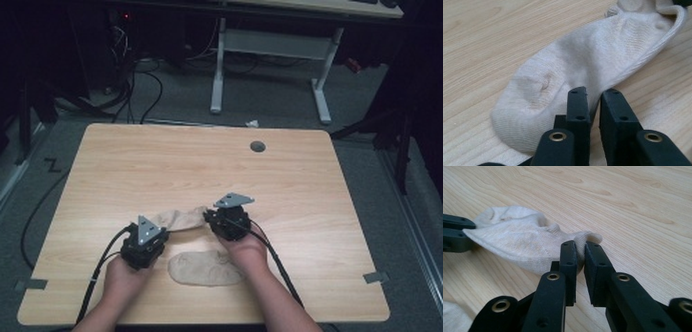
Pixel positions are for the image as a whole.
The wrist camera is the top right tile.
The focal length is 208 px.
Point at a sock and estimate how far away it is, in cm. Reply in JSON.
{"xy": [595, 53], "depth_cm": 11.1}
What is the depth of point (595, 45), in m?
0.11
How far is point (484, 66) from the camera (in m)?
0.17
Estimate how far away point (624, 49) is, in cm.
11.1
